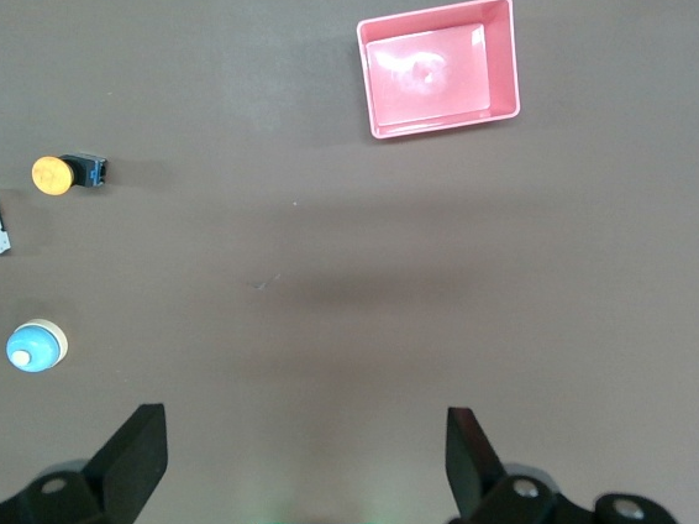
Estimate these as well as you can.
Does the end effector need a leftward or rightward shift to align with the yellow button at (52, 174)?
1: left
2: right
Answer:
1
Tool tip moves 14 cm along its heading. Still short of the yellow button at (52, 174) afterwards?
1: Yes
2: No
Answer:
1
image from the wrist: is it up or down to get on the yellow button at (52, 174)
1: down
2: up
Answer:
2
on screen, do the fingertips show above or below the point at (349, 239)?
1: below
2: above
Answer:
1
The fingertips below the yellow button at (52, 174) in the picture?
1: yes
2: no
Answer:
1
